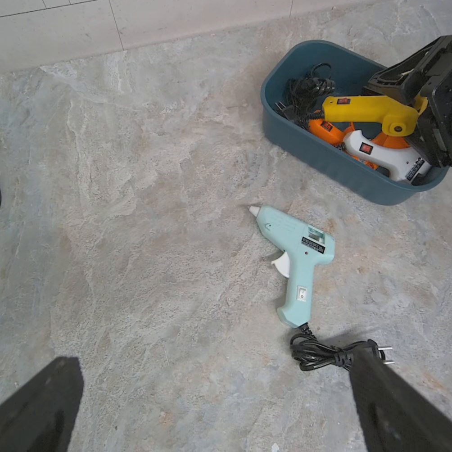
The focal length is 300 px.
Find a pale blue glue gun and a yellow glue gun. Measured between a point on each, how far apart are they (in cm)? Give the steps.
Pale blue glue gun: pixel (307, 244), depth ≈ 35.1 cm
Yellow glue gun: pixel (397, 117), depth ≈ 34.6 cm
Offset across the image ≈ 17.2 cm
Depth offset = 35.1 - 34.6 = 0.5 cm
Total distance = √(offset across the image² + depth offset²) = √(17.2² + 0.5²) = 17.2 cm
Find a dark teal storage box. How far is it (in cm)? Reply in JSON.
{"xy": [354, 68], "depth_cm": 44.8}
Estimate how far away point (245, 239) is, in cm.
37.7
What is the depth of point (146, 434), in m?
0.292
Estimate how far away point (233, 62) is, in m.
0.512
